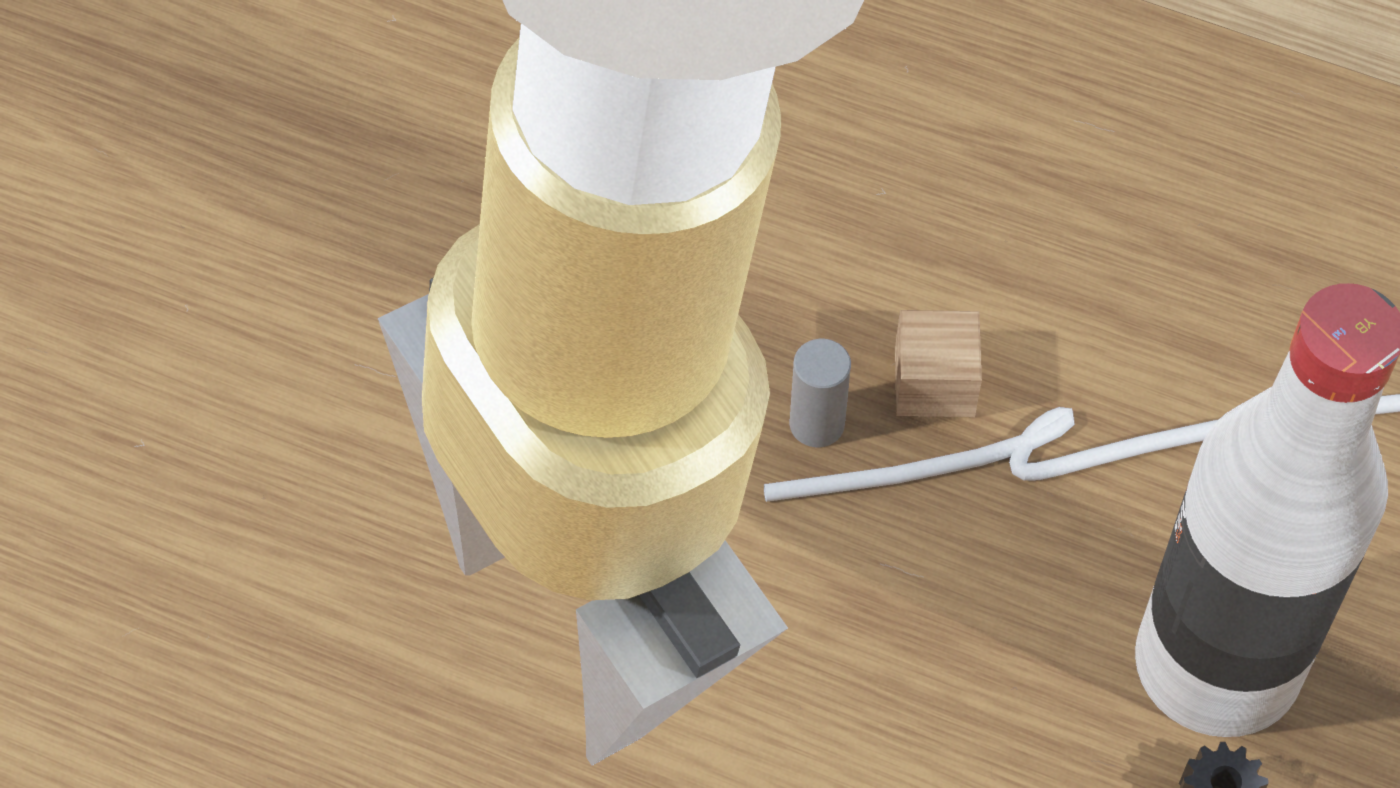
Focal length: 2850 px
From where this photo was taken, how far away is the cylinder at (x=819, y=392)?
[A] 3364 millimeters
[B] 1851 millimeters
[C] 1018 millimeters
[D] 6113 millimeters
C
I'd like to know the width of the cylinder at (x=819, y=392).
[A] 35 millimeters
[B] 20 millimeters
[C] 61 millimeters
B
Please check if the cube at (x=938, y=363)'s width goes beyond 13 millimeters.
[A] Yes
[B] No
A
